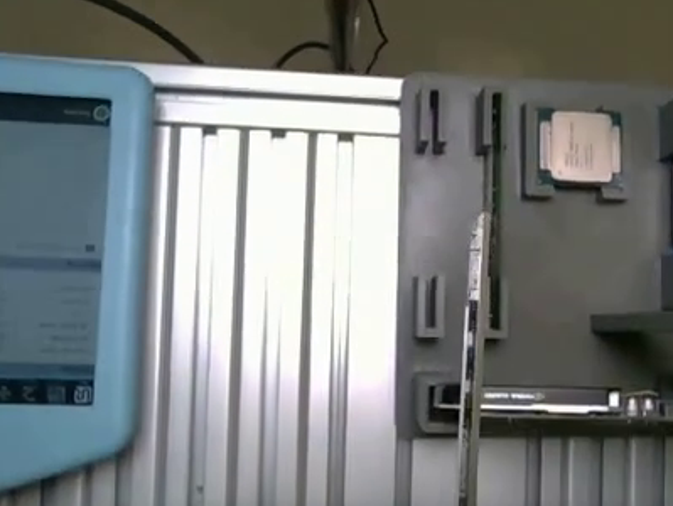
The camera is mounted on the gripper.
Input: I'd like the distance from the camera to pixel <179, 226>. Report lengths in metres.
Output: 0.401
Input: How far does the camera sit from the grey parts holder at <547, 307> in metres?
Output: 0.383
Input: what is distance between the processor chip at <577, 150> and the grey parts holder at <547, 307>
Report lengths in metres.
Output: 0.094
